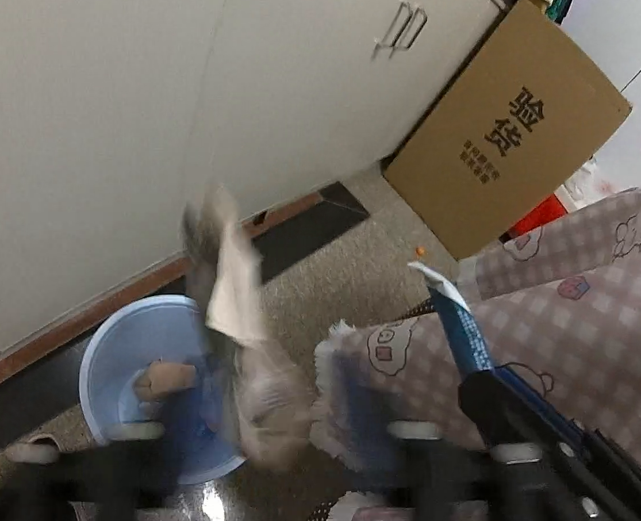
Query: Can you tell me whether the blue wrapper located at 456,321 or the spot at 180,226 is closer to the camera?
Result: The blue wrapper located at 456,321.
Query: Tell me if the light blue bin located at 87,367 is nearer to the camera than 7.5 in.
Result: no
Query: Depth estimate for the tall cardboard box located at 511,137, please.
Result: Somewhere near 36.3 in.
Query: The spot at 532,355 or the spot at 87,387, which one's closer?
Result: The spot at 532,355.
